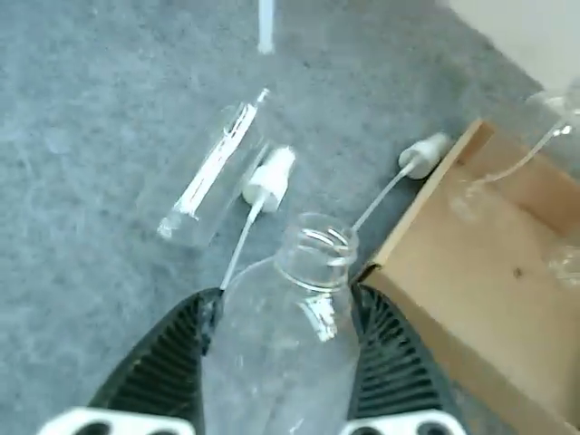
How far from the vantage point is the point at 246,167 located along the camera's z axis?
0.26m

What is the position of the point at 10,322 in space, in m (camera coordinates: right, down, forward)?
(-0.133, 0.048, 0.187)

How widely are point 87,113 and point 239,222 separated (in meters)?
0.12

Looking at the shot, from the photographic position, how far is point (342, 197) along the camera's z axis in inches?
10.51

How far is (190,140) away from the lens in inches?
10.30

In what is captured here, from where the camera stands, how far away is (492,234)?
277 mm

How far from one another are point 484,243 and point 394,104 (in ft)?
0.42

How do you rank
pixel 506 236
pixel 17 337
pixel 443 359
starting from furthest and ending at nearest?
1. pixel 506 236
2. pixel 443 359
3. pixel 17 337

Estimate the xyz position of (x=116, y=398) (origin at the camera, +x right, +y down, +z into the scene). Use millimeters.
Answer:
(-33, 33, 74)

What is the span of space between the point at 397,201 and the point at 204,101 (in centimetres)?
14.9

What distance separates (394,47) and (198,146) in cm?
21.0

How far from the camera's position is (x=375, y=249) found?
25.3cm

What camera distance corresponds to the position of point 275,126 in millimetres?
285

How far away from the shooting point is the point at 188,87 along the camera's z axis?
0.28m

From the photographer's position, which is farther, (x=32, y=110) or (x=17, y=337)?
(x=32, y=110)

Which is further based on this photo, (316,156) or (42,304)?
(316,156)

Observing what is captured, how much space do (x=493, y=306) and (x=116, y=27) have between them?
0.32 metres

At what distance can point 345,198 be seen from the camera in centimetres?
26.7

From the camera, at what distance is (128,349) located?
192 mm

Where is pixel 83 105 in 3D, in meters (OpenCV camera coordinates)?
(-0.135, -0.070, 0.257)

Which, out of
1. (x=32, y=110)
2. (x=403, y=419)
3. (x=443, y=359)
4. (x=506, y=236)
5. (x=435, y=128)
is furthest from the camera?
(x=435, y=128)

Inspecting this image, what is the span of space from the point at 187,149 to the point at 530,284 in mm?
236
